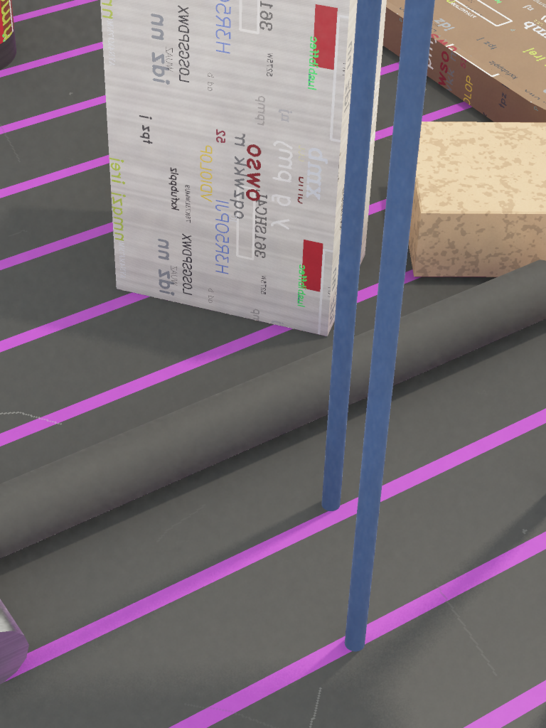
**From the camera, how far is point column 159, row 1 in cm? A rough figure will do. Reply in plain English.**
Looks like 55 centimetres.

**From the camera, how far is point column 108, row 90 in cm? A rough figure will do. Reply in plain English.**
Looks like 58 centimetres.

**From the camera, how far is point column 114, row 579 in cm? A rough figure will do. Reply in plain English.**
Looks like 52 centimetres.

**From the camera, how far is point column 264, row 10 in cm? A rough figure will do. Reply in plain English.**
Looks like 53 centimetres.

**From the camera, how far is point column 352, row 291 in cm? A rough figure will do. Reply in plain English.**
Looks like 48 centimetres.

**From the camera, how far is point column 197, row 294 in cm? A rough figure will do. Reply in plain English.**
Looks like 63 centimetres.

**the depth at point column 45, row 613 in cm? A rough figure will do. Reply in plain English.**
It's 51 centimetres away.

